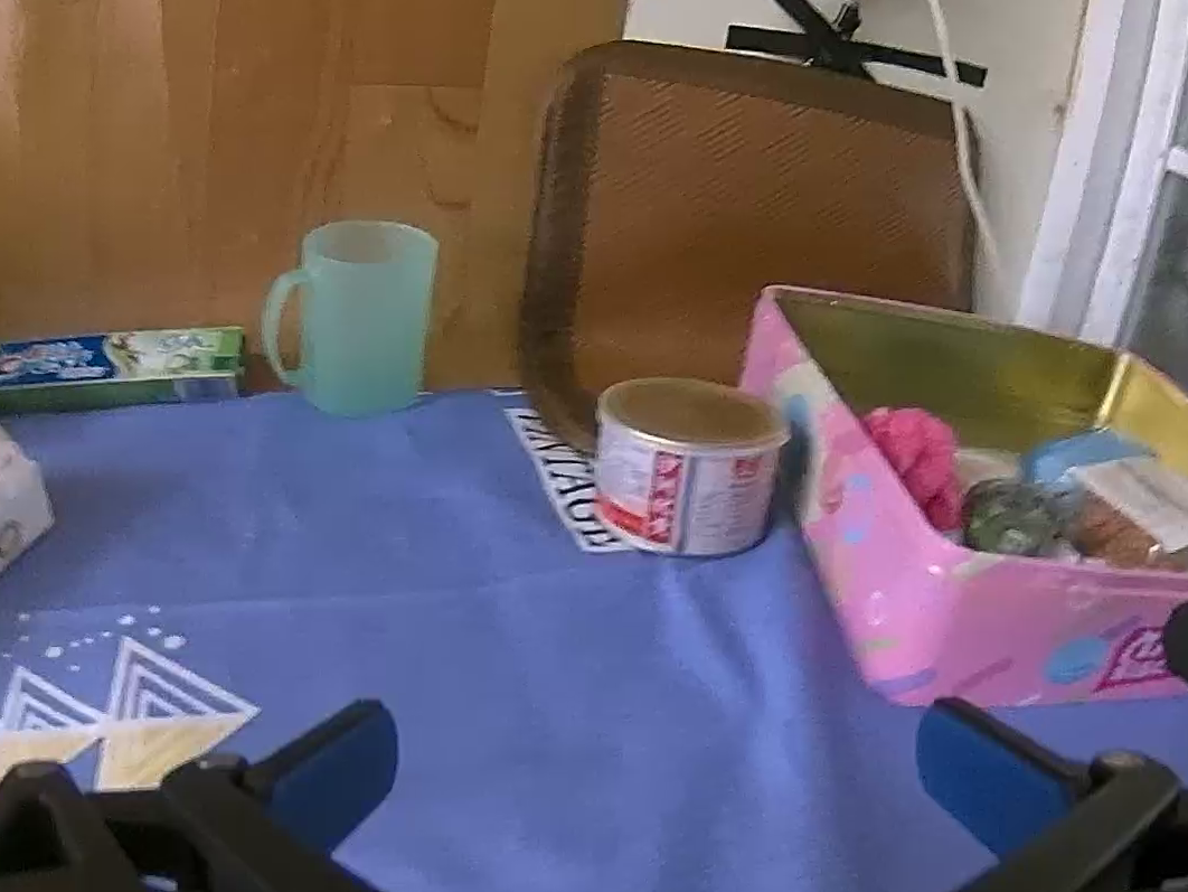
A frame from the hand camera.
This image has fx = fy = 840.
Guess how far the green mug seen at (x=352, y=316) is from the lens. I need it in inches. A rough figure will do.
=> Close to 17 inches.
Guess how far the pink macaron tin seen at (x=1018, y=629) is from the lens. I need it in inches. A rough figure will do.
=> Close to 11 inches.
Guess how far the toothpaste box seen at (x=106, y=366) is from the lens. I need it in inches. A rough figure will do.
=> Close to 16 inches.
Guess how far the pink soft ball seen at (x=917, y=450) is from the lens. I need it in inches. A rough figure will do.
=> Close to 14 inches.
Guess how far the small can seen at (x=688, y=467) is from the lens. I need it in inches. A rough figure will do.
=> Close to 13 inches.
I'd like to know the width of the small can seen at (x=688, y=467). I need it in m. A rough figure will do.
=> About 0.08 meters across.
